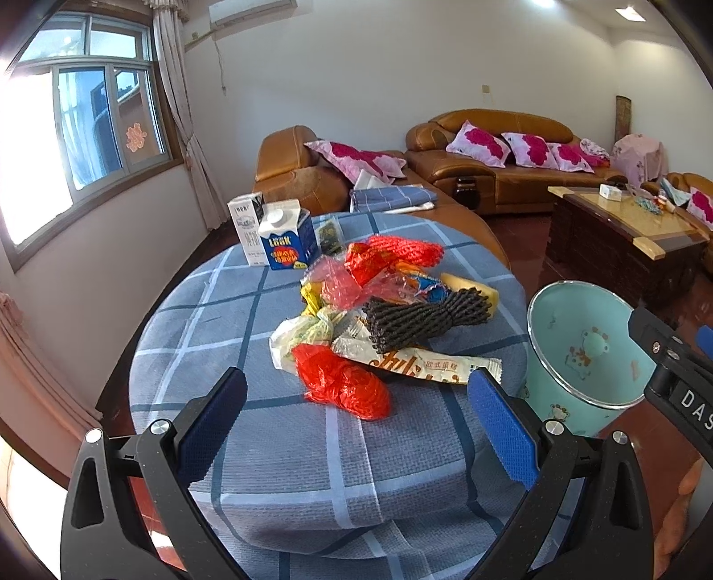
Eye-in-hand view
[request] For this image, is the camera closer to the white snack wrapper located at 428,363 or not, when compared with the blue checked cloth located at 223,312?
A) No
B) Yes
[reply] B)
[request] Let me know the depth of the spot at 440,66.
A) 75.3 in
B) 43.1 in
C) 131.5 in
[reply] A)
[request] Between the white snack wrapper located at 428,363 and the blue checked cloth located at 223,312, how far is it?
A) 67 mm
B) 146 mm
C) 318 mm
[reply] C)
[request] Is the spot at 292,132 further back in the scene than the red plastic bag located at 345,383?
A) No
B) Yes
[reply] B)
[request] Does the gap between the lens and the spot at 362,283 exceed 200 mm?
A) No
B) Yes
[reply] B)
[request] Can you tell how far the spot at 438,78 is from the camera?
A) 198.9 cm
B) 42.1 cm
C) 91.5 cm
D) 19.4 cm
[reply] A)
